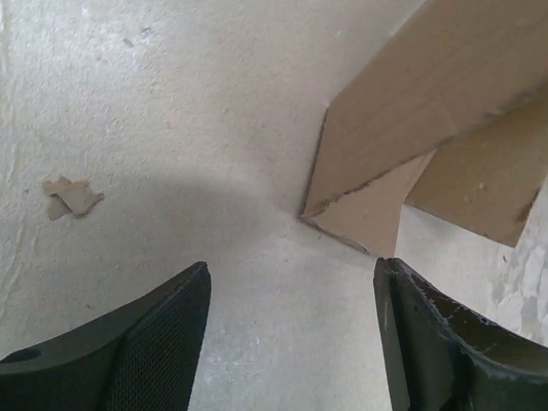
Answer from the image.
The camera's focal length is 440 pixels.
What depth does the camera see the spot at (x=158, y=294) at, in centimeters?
11.6
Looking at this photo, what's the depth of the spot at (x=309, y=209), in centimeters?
18.1
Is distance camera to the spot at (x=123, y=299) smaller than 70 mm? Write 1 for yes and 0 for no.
0
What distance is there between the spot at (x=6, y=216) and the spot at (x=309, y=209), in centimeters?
10.2
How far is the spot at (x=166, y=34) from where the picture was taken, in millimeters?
162
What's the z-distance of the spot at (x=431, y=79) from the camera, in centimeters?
12.1
